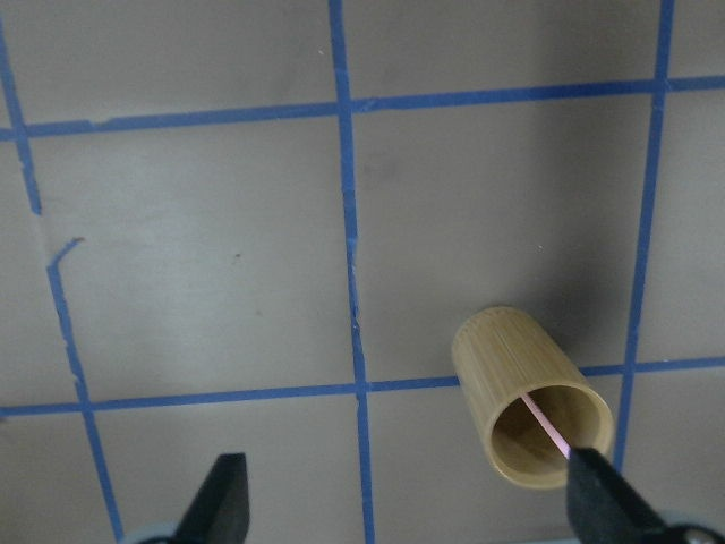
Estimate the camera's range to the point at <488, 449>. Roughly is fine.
I'd estimate 353 mm.
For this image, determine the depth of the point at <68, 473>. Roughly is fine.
Its depth is about 500 mm.
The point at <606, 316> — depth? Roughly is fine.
Close to 461 mm.
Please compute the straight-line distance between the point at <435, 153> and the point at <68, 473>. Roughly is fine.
About 453 mm.
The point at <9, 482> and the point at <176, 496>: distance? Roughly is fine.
Around 158 mm.
